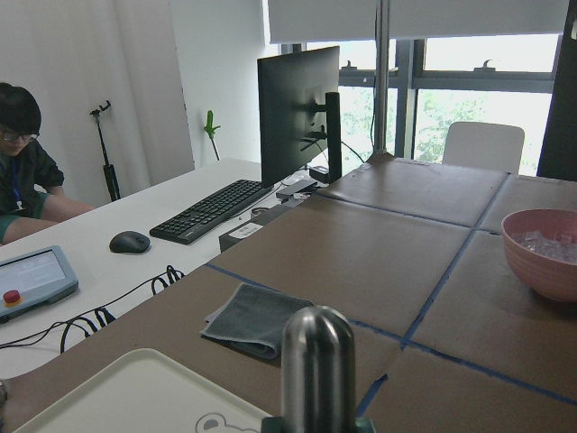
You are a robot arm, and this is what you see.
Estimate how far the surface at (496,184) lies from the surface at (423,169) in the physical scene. roughly 212 millimetres
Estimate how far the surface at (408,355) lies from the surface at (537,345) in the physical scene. roughly 177 millimetres
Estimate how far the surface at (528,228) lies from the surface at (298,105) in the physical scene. roughly 668 millimetres
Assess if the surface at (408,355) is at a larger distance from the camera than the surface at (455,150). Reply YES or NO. NO
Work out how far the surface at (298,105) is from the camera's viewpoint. roughly 1162 millimetres
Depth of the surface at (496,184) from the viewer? roughly 1104 millimetres
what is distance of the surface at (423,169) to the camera roughly 1244 millimetres
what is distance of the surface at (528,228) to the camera roughly 736 millimetres
